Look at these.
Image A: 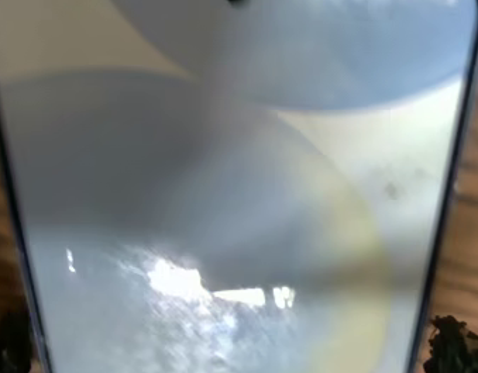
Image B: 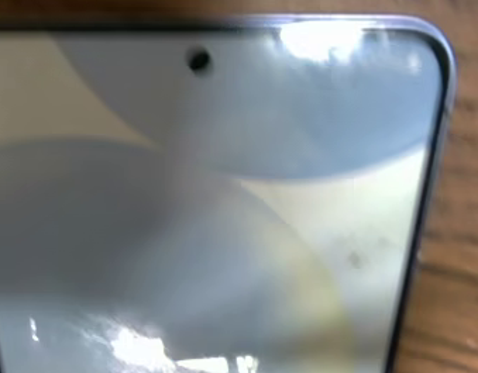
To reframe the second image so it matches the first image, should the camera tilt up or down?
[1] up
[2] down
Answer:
[2] down
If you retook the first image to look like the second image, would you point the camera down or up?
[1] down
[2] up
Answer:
[2] up
